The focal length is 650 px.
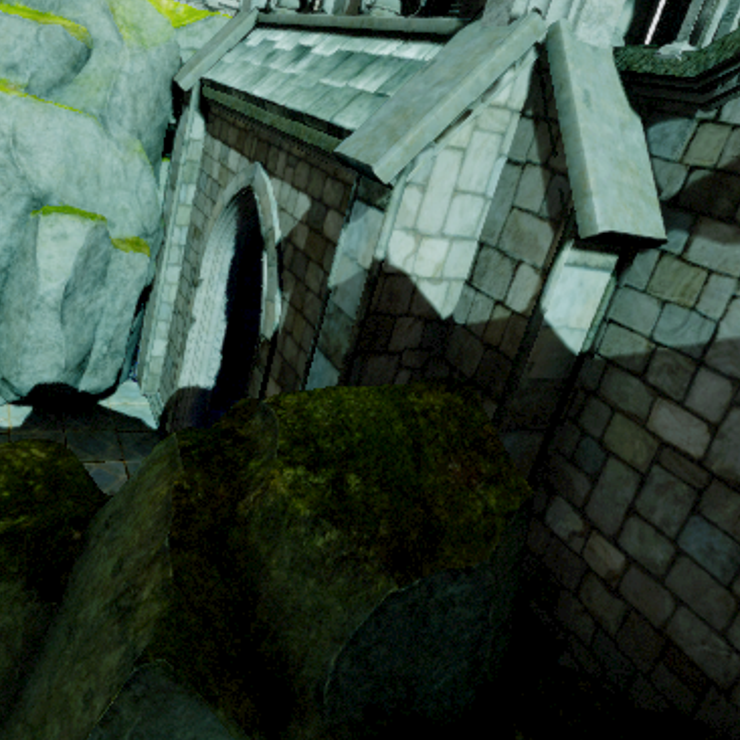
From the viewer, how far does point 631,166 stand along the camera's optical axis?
527 cm

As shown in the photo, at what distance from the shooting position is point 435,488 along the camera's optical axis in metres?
4.51

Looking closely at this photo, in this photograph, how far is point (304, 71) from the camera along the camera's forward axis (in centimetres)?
781

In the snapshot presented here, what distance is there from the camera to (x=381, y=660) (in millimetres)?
4319

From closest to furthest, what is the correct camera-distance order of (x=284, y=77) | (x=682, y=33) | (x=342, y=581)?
(x=342, y=581), (x=682, y=33), (x=284, y=77)

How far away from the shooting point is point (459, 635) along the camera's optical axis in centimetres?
458

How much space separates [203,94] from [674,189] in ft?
26.2

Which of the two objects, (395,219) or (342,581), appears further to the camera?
(395,219)

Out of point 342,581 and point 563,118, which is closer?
point 342,581

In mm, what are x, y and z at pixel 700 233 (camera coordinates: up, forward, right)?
(1052, 5137, 2409)

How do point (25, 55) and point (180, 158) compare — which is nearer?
point (25, 55)

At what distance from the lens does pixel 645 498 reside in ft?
18.3

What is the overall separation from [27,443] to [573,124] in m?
5.28

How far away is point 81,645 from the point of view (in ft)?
12.7

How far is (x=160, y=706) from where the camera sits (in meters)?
3.40

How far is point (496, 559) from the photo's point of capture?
449cm

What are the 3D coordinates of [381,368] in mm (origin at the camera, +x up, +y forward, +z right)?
(39, 6239, 64)

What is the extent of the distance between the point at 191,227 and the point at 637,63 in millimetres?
8118

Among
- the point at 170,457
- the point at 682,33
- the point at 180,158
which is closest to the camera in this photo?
the point at 170,457

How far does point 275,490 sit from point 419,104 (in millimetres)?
3365

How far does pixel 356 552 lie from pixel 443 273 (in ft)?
9.45

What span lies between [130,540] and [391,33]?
593 cm

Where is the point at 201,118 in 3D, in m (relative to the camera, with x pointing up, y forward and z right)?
(4.43, 10.63, -2.98)
